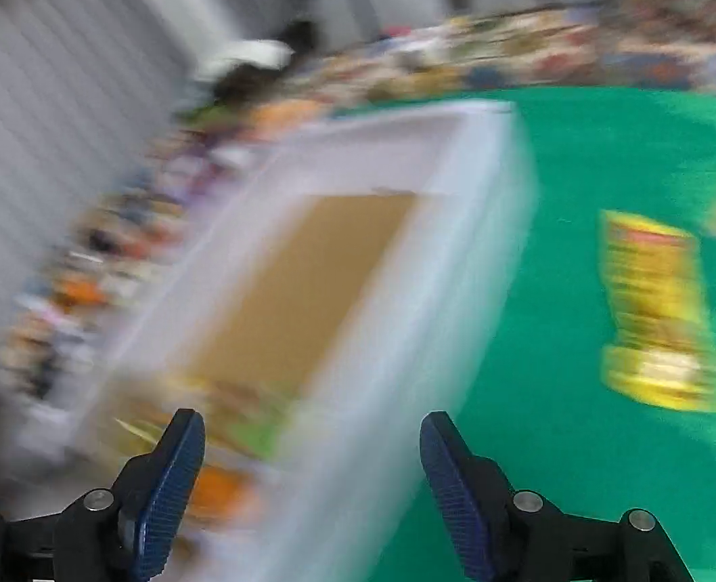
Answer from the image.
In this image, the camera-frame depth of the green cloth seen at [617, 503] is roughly 192 mm.
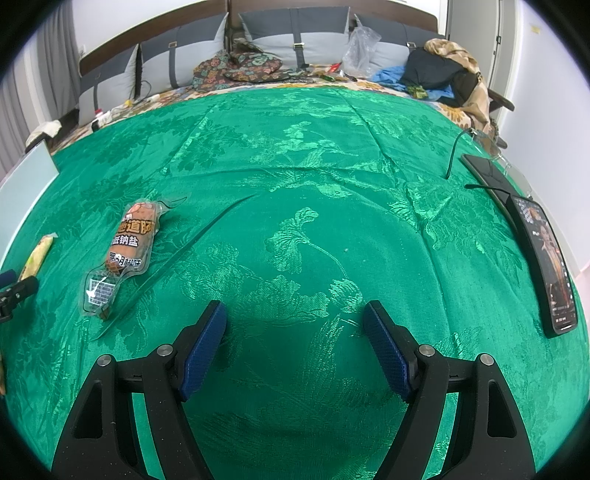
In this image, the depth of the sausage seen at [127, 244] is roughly 128 mm.
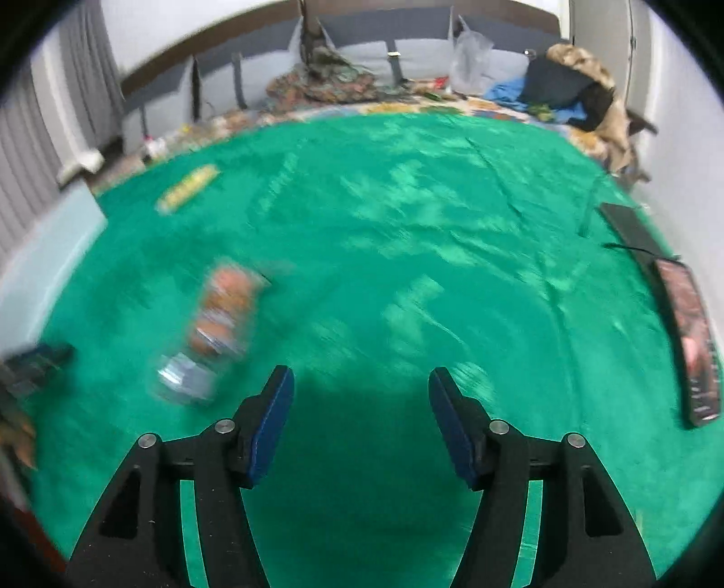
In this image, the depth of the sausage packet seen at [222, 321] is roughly 152 mm.
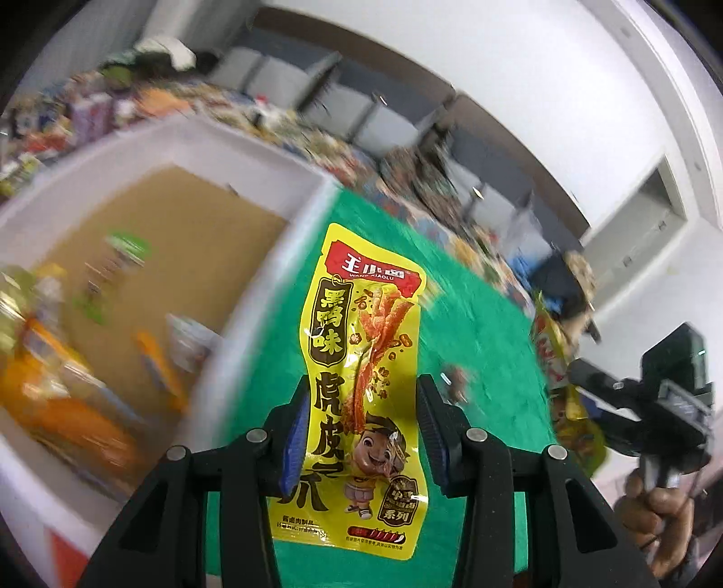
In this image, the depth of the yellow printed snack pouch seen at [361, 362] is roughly 119 mm.
